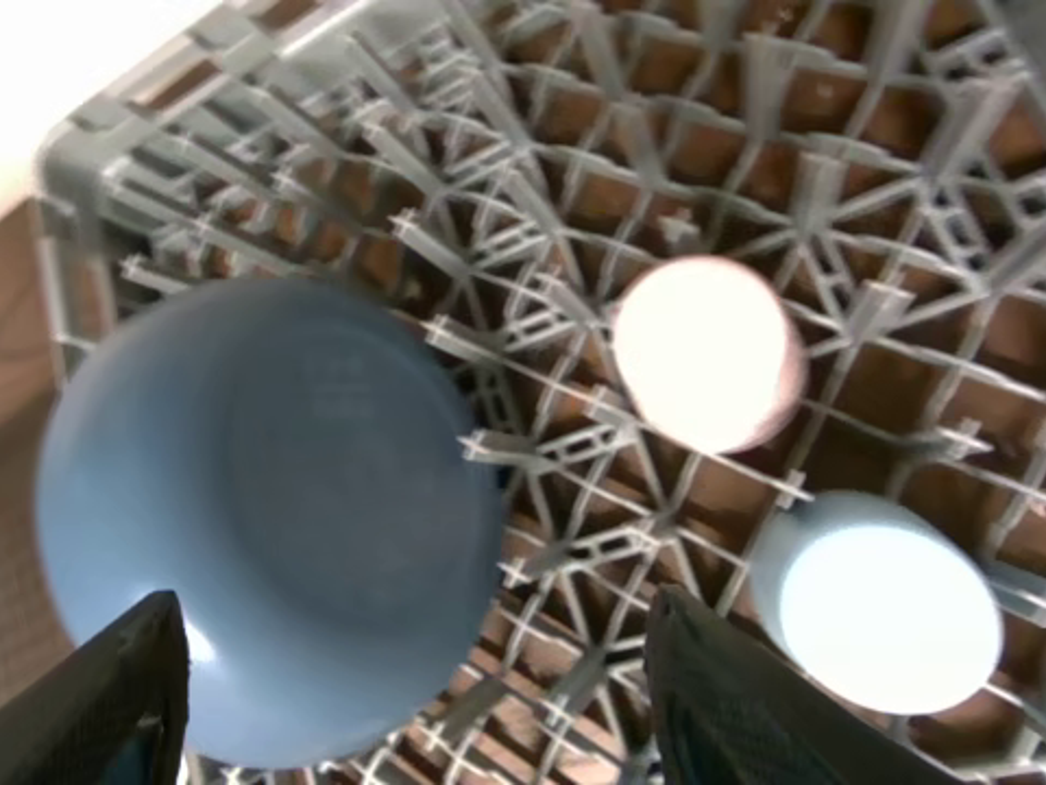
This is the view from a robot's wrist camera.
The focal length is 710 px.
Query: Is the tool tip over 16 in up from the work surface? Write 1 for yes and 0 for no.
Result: 0.
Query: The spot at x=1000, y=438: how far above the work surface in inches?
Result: Approximately 0.0 in.
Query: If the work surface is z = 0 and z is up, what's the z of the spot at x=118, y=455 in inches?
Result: Approximately 7.7 in.
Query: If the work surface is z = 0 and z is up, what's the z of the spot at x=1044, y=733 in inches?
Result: Approximately 0.6 in.
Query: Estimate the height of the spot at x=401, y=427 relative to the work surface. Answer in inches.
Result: Approximately 4.1 in.
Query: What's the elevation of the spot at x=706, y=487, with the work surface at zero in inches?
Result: Approximately 0.0 in.
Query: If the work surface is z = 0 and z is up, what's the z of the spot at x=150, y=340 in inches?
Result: Approximately 7.1 in.
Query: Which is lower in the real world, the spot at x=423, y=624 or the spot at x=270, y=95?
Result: The spot at x=270, y=95.
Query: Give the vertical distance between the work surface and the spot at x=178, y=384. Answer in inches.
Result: Approximately 7.2 in.
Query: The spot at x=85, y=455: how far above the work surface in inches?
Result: Approximately 7.8 in.
